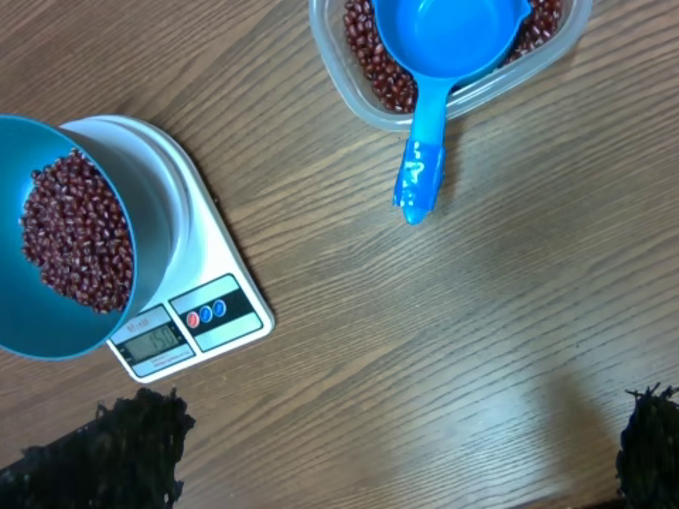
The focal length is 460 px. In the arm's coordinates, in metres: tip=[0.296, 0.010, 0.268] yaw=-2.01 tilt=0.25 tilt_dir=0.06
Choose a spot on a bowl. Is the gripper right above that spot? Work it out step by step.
Bowl: at (36, 323)
Where the gripper would land: (451, 223)
Offset right in the image ≈ -0.311 m
Offset up in the image ≈ -0.072 m
Image right, in the arm's axes = (cos(yaw), sin(yaw)) = (cos(-2.01), sin(-2.01)) = (-0.425, -0.905)
Image up, in the arm's axes = (-sin(yaw), cos(yaw)) = (0.905, -0.425)
Move = offset right × image right + offset up × image up = -0.311 × (-0.425, -0.905) + (-0.072) × (0.905, -0.425) = (0.067, 0.312) m
Target = tip + move = (0.296, 0.010) + (0.067, 0.312) = (0.363, 0.322) m
Distance to move = √(0.067² + 0.312²) = 0.319 m
Lined up (within 0.02 m)? 0.319 ≥ 0.02, so no
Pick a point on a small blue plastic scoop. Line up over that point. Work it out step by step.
Small blue plastic scoop: at (447, 37)
Where the gripper would land: (451, 223)
Offset right in the image ≈ -0.004 m
Offset up in the image ≈ 0.128 m
Image right, in the arm's axes = (cos(yaw), sin(yaw)) = (cos(-2.01), sin(-2.01)) = (-0.425, -0.905)
Image up, in the arm's axes = (-sin(yaw), cos(yaw)) = (0.905, -0.425)
Move = offset right × image right + offset up × image up = -0.004 × (-0.425, -0.905) + 0.128 × (0.905, -0.425) = (0.118, -0.051) m
Target = tip + move = (0.296, 0.010) + (0.118, -0.051) = (0.414, -0.041) m
Distance to move = √(0.118² + (-0.051)²) = 0.129 m
Lined up to begin with (within 0.02 m)? 0.129 ≥ 0.02, so no
